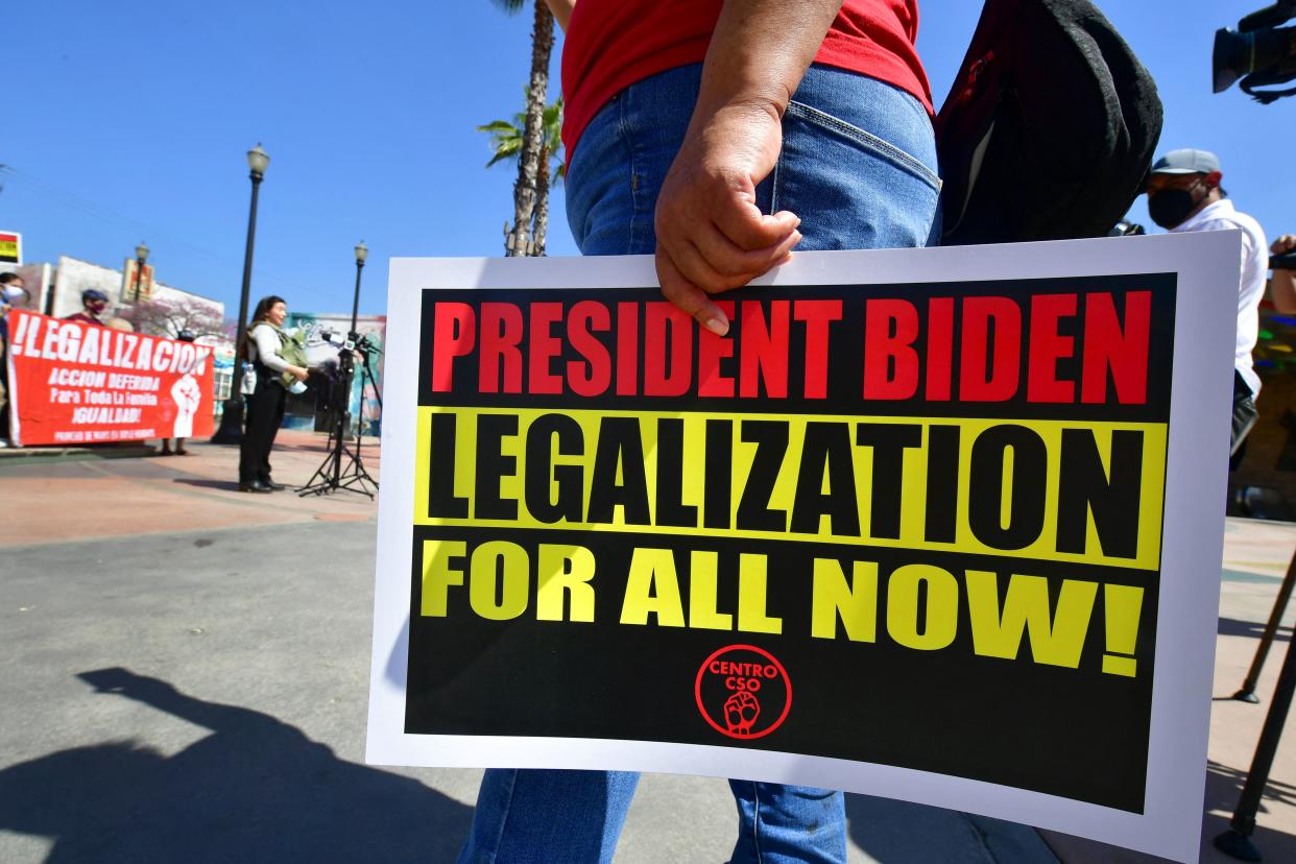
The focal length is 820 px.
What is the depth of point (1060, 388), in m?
1.680
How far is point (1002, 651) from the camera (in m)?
1.689
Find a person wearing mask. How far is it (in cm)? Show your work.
Location: (1215, 210)
Edge pixels: (1186, 150), (1241, 459)
Apparent size = √((1241 − 1186)² + (459 − 150)²) = 314 px
True size ≈ 114.6 cm
Distance from the camera = focal length × true size ÷ apparent size = 820 × 114.6 ÷ 314 = 299.3 cm
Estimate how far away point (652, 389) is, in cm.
175.0
